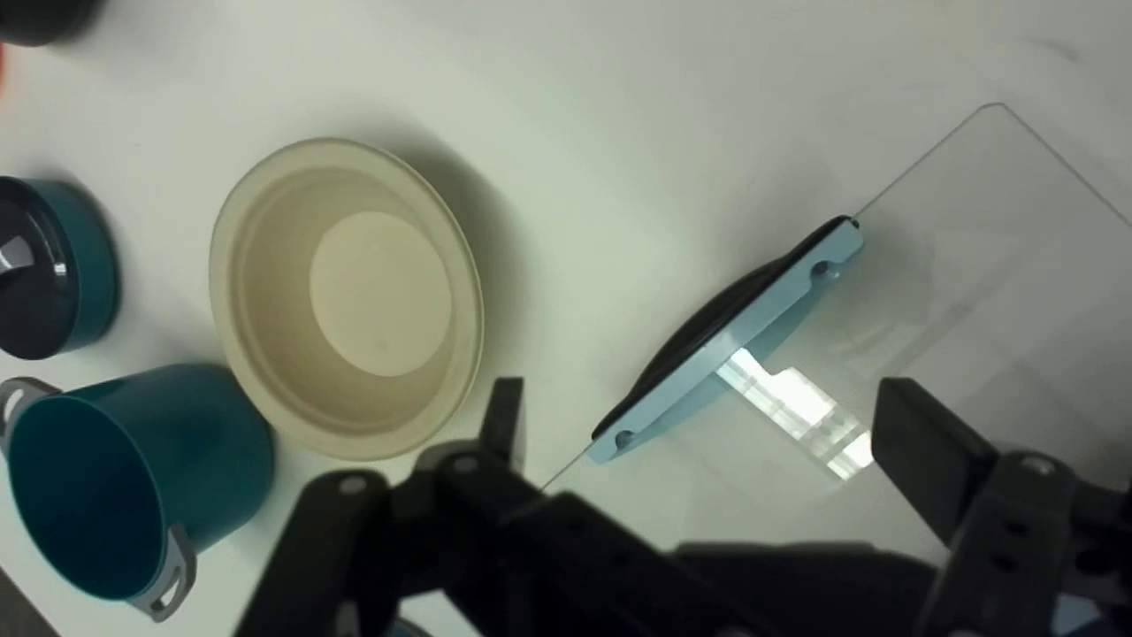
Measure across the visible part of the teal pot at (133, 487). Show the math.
True span ~ 10.6 cm
Edges: (74, 390), (206, 548)
Span in pixels = sqrt((206 - 74)**2 + (548 - 390)**2) = 206 px
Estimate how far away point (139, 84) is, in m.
0.38
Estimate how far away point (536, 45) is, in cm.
29.4
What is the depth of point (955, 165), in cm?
24.9
